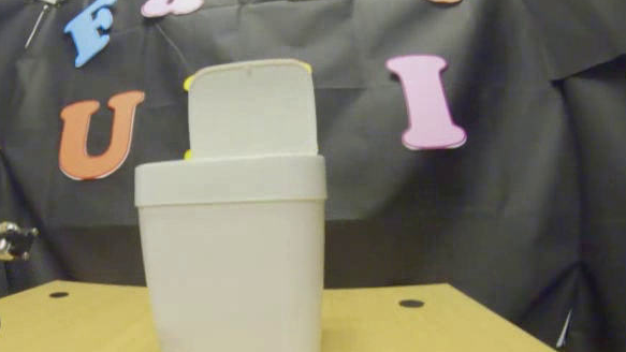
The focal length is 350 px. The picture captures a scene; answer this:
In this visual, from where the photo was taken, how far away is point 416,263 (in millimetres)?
800

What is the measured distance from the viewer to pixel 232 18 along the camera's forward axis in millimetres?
963

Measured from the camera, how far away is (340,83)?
885 millimetres

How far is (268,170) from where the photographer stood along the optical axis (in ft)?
1.021

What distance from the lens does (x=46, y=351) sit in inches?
13.94

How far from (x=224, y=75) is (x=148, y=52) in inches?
25.35

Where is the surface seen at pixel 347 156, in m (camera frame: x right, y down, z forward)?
(0.085, -0.057, 0.842)

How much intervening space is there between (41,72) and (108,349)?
1.172 m

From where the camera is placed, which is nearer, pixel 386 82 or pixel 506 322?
pixel 506 322

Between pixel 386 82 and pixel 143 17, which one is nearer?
pixel 386 82

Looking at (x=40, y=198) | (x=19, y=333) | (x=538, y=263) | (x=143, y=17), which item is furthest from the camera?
(x=143, y=17)

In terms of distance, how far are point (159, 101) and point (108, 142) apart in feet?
0.665

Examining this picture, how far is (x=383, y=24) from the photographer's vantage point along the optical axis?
0.906 metres

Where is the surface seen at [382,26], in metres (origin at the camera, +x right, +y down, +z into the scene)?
(0.213, -0.507, 0.906)

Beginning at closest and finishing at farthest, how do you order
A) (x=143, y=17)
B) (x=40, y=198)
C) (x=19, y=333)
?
(x=19, y=333) < (x=40, y=198) < (x=143, y=17)

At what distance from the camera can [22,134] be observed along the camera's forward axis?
2.849 ft

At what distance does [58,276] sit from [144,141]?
1.843 feet

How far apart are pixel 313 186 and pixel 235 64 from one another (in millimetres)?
310

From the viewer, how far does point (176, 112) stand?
900 millimetres

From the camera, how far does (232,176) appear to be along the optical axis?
31.1cm

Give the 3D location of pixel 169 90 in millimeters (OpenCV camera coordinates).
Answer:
(-405, -300, 915)

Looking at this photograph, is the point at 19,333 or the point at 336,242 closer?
the point at 19,333

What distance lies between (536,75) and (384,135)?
525 mm
